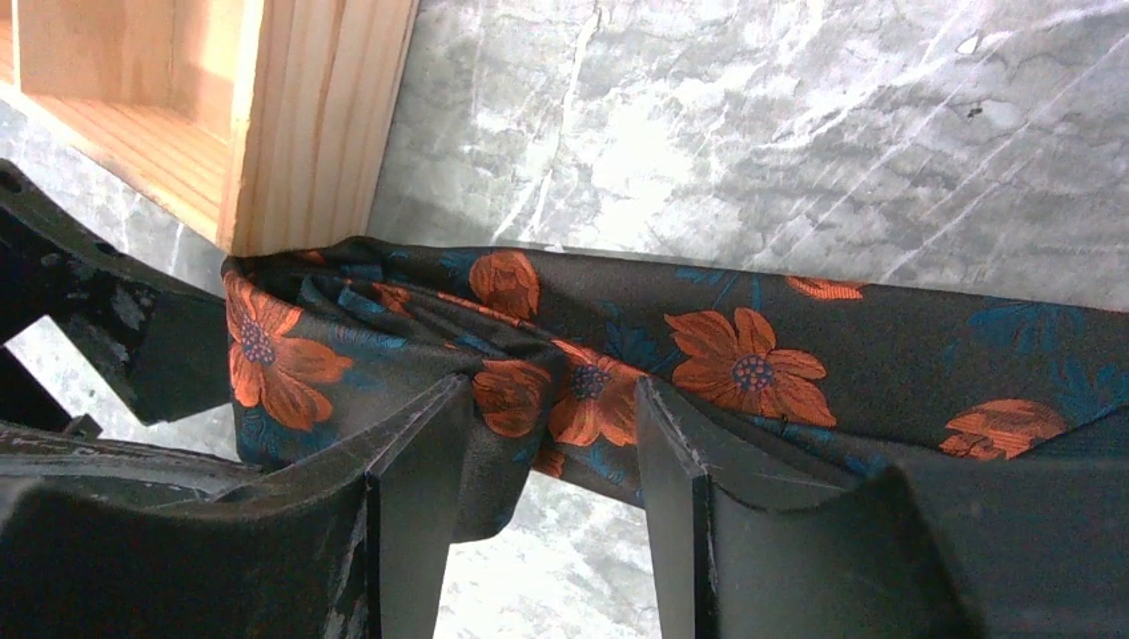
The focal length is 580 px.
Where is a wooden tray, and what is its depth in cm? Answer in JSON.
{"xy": [155, 89], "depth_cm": 22.3}
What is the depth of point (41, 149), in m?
0.291
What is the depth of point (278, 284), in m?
0.168
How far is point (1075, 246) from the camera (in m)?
0.112
